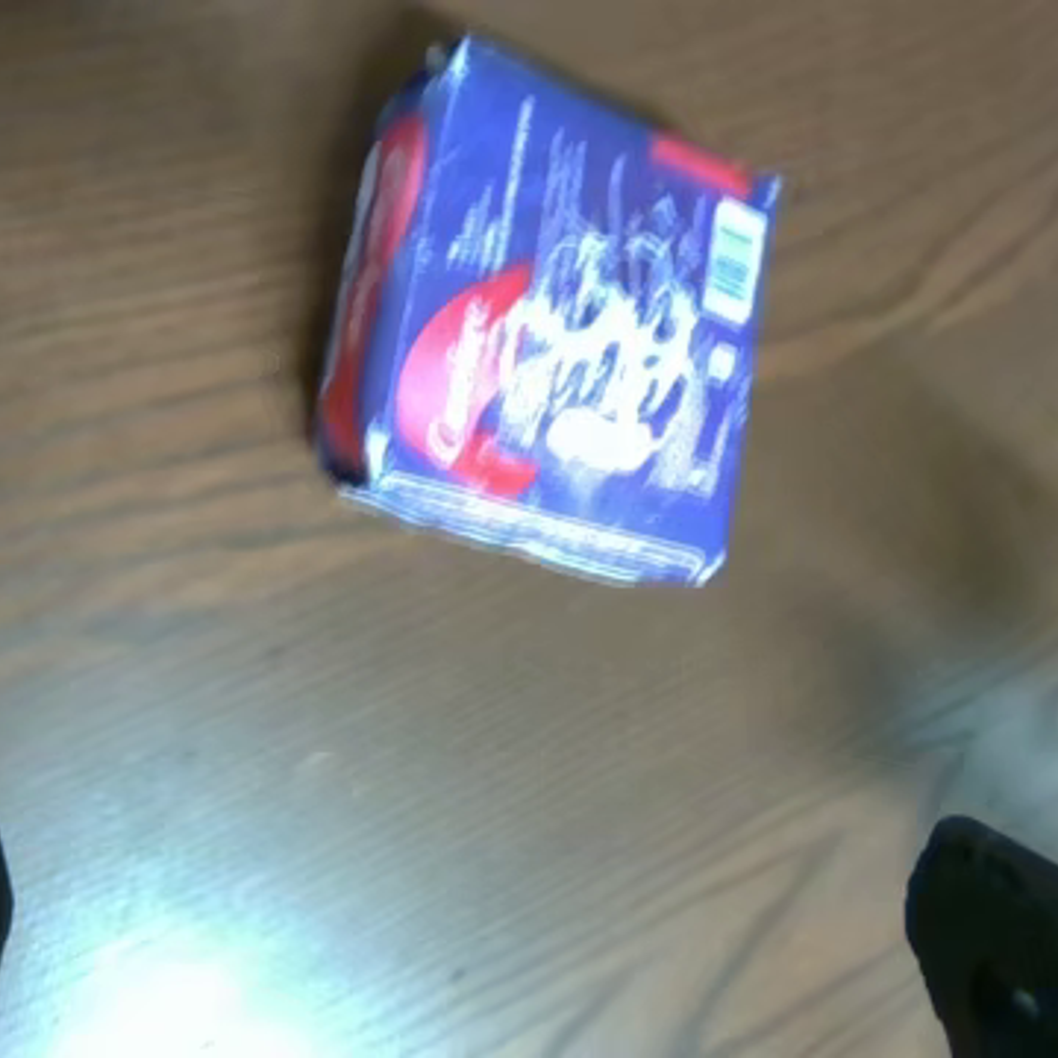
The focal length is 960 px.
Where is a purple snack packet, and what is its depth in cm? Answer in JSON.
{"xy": [548, 307], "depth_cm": 25.4}
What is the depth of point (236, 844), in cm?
28.6
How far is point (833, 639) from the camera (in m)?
0.391
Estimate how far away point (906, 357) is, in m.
0.406
